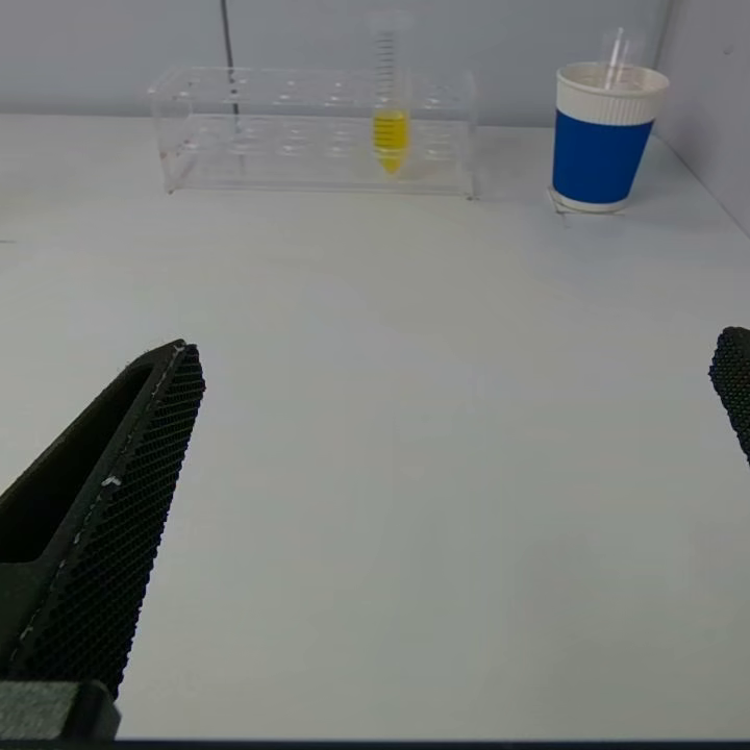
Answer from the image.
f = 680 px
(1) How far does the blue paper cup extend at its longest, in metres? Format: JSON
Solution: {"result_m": 0.089}
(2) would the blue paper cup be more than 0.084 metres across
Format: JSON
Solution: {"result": false}
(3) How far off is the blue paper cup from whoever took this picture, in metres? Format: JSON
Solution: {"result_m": 0.453}
